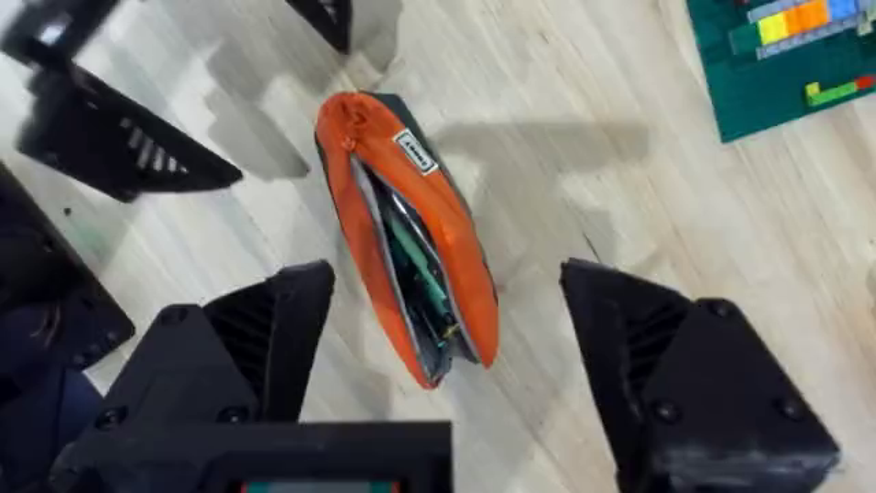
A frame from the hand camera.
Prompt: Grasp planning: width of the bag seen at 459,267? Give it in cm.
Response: 9.1 centimeters.

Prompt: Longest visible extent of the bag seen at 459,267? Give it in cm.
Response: 22.3 centimeters.

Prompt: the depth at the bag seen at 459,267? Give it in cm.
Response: 34.0 centimeters.

